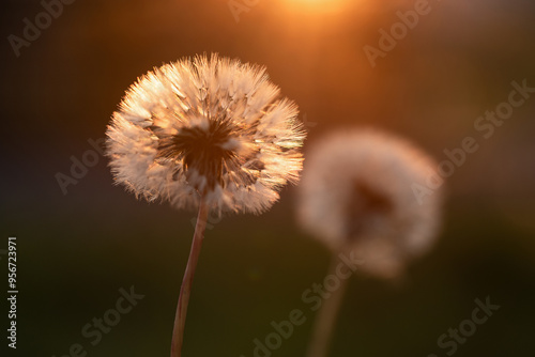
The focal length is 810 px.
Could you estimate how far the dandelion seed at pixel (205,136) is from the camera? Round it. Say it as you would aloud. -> Eighteen centimetres.
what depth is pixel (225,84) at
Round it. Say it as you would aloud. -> Eighteen centimetres.
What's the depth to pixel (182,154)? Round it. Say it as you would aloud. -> Eighteen centimetres.
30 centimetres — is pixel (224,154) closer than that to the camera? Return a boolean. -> True
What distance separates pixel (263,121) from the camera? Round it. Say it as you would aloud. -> Nineteen centimetres.
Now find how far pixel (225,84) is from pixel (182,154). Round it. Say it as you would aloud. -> Two centimetres.
